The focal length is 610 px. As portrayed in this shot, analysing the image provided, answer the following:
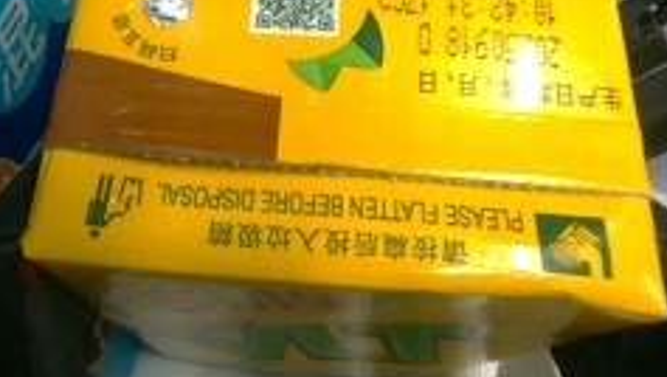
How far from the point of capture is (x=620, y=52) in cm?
6.5

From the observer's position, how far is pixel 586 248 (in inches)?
2.29

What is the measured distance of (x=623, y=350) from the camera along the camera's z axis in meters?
0.069

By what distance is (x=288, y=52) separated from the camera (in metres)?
0.061

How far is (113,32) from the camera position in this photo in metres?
0.059

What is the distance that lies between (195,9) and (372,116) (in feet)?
0.070

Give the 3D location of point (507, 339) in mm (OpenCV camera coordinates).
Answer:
(20, 17, 76)

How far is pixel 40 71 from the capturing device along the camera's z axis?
75mm

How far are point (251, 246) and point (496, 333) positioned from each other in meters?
0.034

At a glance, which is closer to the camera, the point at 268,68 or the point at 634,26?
the point at 268,68

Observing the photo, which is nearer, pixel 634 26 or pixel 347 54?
pixel 347 54

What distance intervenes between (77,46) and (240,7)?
17 mm

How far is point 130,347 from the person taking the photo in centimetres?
14.3

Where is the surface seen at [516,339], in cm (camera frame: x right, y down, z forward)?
(2.1, 1.7, 7.5)

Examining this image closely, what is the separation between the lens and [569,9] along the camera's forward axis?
0.066 metres

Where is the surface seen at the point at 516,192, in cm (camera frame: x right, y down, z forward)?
(1.6, 0.0, 5.9)

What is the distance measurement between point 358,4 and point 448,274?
29 mm

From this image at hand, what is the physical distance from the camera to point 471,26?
64 mm
